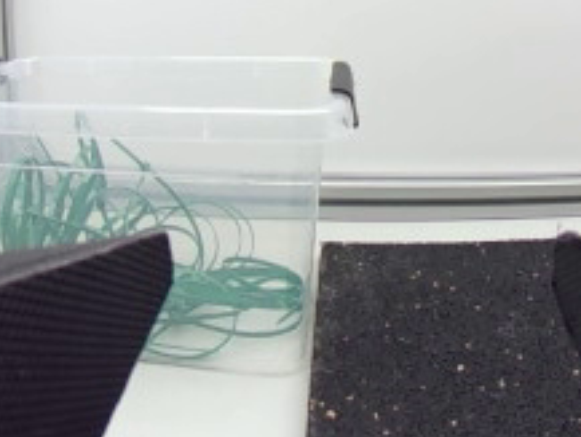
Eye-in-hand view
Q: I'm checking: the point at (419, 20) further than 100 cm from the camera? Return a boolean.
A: false
